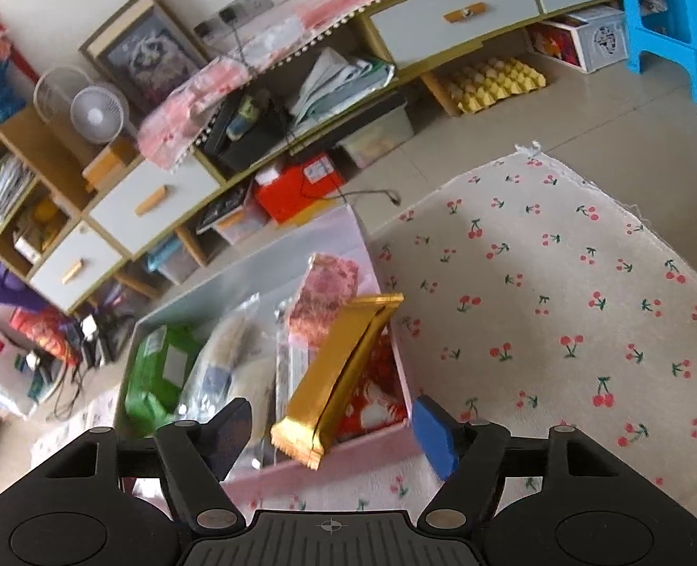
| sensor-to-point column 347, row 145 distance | 101.4 cm |
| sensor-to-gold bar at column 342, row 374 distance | 19.5 cm |
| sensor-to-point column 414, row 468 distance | 19.7 cm |
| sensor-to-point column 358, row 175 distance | 105.2 cm |
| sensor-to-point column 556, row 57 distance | 97.9 cm |
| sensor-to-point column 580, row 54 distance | 84.9 cm |
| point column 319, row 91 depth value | 89.3 cm |
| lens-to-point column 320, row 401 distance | 19.0 cm |
